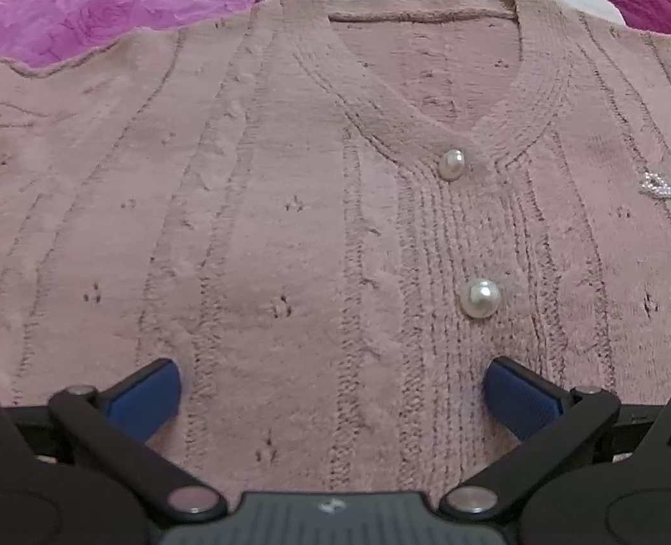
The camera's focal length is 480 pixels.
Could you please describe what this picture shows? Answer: A dusty pink knit cardigan with pearl-like buttons lies spread out over bright pink-purple fabric, with a black gripper with blue fingertip pads in the foreground.
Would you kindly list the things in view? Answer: Pink knit cardigan, pearl-like buttons, pink-purple fabric, gripper fingers
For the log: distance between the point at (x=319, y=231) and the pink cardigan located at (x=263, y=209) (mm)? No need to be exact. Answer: Around 26 millimetres.
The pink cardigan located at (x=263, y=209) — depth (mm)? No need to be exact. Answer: Around 187 millimetres.
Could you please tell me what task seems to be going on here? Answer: Handling or folding a garment
